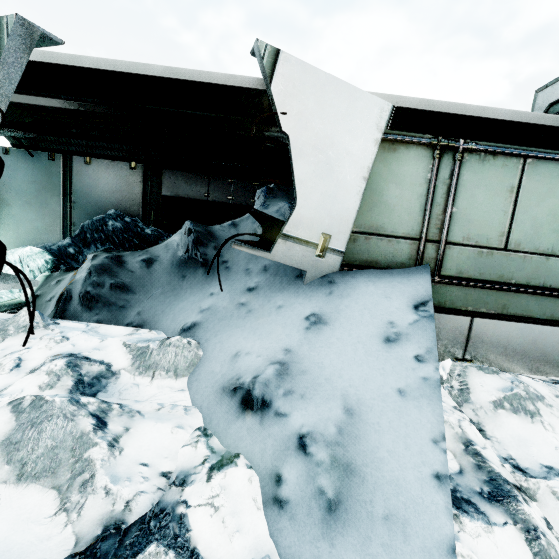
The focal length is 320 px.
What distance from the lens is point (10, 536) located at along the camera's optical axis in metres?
1.63

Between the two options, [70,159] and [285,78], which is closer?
[285,78]

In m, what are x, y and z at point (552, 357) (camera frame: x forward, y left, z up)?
(3.60, -3.19, -0.91)

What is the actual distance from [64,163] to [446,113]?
7.67 m

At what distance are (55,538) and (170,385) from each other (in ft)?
4.24

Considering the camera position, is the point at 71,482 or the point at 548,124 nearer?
the point at 71,482

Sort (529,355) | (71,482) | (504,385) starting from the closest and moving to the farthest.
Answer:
(71,482) → (504,385) → (529,355)

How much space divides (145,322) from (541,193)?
4728mm

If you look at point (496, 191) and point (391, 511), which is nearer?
point (391, 511)

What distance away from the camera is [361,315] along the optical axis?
295 cm

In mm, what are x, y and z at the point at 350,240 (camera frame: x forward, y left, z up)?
(3504, -786, 426)

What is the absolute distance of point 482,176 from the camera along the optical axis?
336 cm

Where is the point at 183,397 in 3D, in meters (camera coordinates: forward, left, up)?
(2.73, 0.81, -1.01)

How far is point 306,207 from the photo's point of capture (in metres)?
3.33

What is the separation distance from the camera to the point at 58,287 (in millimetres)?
5052

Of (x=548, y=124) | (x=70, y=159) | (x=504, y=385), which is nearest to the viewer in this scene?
(x=504, y=385)

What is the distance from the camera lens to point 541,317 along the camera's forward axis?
3.54 meters

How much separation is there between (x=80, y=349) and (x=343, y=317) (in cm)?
252

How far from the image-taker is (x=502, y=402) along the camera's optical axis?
9.31ft

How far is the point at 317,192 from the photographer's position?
131 inches

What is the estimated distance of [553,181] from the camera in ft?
11.0

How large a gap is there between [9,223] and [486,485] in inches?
383

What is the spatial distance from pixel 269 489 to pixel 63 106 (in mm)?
7346
